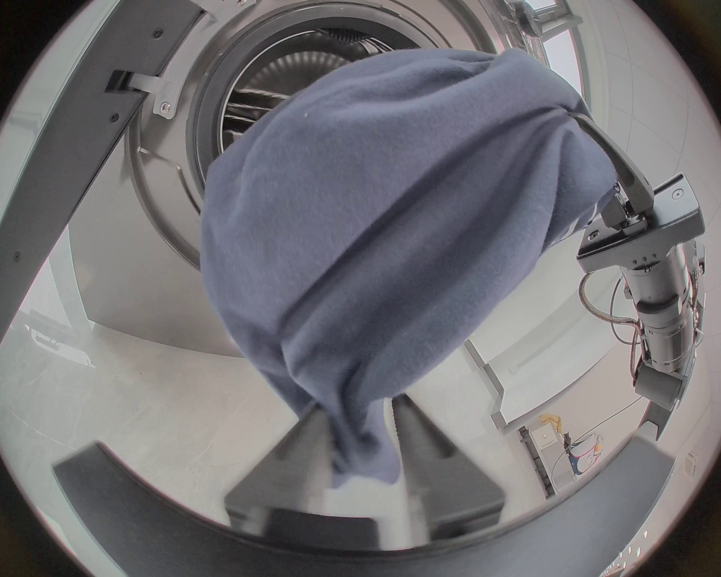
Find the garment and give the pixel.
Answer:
(391, 226)

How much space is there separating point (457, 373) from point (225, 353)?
5.121 ft

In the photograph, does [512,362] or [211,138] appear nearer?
[211,138]

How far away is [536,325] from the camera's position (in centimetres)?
168.1

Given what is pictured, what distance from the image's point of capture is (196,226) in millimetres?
177

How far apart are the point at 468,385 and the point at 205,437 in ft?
5.632

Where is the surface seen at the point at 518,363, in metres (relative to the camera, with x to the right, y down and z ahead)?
(1.927, 0.913, 1.878)

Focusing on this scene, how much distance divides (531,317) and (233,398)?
8.525 feet

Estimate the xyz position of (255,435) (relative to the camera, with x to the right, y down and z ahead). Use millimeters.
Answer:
(-214, 301, 308)

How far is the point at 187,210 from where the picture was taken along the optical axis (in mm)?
160

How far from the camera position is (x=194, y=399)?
271 mm

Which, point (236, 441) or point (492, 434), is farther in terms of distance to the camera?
point (492, 434)

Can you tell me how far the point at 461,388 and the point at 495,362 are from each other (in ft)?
4.355

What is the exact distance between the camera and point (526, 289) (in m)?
1.831

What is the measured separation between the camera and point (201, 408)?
27.0 cm

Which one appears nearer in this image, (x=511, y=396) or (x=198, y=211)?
(x=198, y=211)

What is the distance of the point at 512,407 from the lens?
4.203ft

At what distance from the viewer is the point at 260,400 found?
370 millimetres
